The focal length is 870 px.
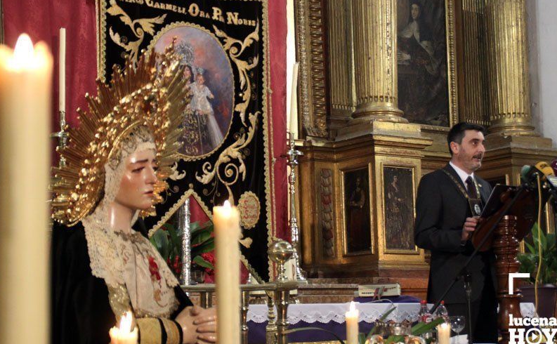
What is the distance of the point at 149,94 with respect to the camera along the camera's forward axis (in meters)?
2.97

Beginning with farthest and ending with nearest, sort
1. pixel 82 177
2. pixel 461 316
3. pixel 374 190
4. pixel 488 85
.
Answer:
pixel 488 85
pixel 374 190
pixel 461 316
pixel 82 177

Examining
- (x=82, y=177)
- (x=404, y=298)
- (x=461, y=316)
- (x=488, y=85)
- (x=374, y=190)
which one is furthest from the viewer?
(x=488, y=85)

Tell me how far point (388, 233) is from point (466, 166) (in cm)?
253

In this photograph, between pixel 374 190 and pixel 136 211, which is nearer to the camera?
pixel 136 211

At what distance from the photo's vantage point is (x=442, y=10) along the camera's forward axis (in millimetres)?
9226

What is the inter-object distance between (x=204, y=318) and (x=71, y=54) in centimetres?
415

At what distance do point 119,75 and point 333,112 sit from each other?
18.2 ft

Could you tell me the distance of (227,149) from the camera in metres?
7.03

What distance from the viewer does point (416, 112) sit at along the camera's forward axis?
8.90m

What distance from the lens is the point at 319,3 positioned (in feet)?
27.8

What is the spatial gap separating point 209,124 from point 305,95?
1.47m

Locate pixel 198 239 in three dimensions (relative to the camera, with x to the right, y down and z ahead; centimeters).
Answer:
(-54, 45, 585)

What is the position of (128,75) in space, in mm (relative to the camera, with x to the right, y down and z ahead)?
(-514, -330, 2969)

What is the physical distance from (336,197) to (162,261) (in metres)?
5.30

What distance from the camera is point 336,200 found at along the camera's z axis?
8221 millimetres

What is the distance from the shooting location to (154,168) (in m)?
2.95

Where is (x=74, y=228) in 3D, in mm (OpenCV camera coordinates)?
(-647, 180, 2753)

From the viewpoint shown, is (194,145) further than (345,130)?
No

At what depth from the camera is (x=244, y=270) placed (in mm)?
6931

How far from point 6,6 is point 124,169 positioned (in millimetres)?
3767

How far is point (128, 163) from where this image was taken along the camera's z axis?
2865 mm
